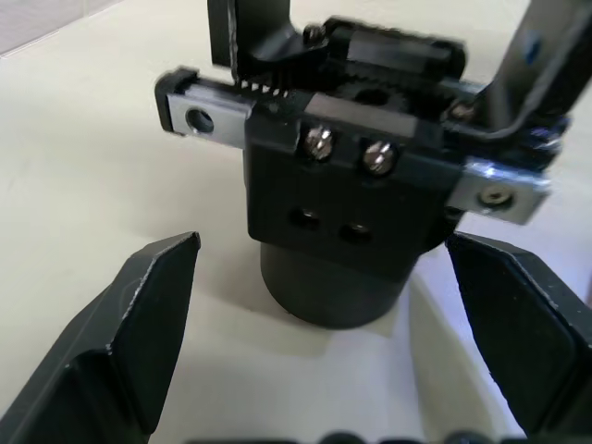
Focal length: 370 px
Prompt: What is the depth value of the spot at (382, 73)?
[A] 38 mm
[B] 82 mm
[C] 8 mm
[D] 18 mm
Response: [B] 82 mm

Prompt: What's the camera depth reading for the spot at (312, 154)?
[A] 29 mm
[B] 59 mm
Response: [B] 59 mm

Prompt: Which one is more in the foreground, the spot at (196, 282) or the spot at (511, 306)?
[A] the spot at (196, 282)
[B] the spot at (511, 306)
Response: [B] the spot at (511, 306)

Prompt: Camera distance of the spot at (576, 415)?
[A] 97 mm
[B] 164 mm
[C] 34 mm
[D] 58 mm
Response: [D] 58 mm

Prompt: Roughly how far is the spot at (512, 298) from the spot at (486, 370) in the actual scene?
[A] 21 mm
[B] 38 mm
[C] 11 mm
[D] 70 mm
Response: [B] 38 mm

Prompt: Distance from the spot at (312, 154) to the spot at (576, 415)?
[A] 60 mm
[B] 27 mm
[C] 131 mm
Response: [A] 60 mm

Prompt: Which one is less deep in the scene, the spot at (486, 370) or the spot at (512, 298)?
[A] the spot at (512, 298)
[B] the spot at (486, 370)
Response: [A] the spot at (512, 298)

